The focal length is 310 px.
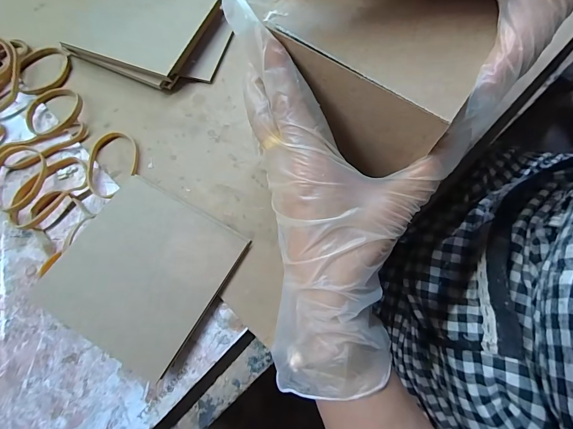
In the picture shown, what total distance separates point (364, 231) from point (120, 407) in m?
0.190

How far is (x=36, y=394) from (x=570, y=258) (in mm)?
334

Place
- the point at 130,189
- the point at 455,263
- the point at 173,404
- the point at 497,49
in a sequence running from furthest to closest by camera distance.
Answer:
the point at 455,263
the point at 130,189
the point at 173,404
the point at 497,49

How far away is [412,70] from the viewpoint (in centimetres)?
15.0

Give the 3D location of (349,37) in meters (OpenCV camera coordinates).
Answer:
(0.032, -0.090, 0.158)

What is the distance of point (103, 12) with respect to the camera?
288 mm

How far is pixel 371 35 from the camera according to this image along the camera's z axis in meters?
0.158

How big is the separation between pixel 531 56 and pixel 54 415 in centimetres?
33.0

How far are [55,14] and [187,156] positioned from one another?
0.208 m

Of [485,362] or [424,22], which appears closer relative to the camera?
[424,22]

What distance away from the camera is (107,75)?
281mm

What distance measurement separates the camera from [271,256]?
0.741ft

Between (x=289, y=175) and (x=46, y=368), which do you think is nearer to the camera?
(x=289, y=175)

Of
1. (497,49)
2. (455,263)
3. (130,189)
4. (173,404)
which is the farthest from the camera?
(455,263)

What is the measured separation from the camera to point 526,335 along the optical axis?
246 mm

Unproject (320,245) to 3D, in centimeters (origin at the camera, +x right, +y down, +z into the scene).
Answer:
(1.8, 1.7, 16.7)

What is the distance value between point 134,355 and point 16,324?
9.0cm

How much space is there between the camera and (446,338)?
10.44 inches

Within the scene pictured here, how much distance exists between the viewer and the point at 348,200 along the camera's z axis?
0.163m

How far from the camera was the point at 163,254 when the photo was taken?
0.725 feet

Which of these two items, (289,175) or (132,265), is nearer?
(289,175)

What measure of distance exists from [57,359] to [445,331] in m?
0.295

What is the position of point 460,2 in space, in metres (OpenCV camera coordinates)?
(0.091, -0.111, 0.162)
